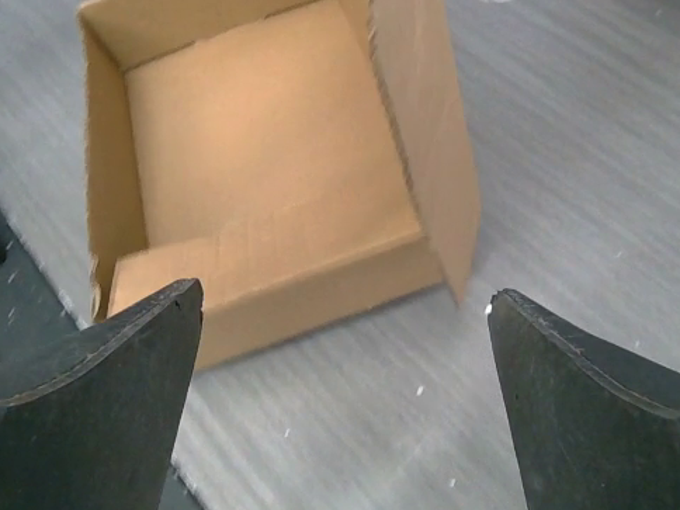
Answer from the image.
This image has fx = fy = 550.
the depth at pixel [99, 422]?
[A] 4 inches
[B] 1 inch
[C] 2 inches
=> [A]
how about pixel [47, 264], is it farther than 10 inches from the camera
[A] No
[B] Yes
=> [B]
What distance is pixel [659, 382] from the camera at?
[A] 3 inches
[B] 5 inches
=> [A]
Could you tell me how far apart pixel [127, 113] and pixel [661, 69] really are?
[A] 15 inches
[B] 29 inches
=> [A]
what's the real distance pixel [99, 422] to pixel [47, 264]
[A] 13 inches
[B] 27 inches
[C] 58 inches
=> [A]
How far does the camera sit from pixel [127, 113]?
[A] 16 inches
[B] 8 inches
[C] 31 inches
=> [A]
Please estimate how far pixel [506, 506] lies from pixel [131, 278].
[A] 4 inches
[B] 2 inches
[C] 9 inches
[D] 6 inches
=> [C]
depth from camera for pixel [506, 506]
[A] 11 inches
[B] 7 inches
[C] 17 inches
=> [A]
